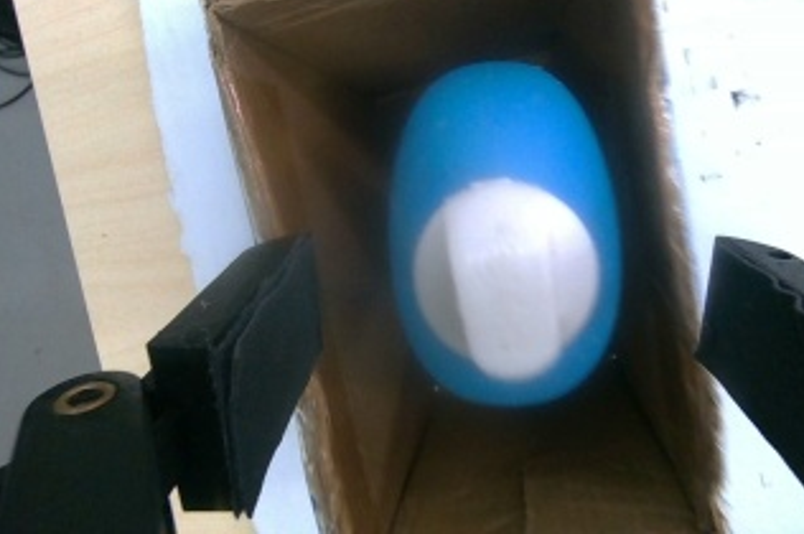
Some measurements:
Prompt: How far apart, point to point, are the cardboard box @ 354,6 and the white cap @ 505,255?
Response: 3.2 inches

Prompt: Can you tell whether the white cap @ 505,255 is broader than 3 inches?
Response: no

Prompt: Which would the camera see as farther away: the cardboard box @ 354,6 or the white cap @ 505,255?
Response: the cardboard box

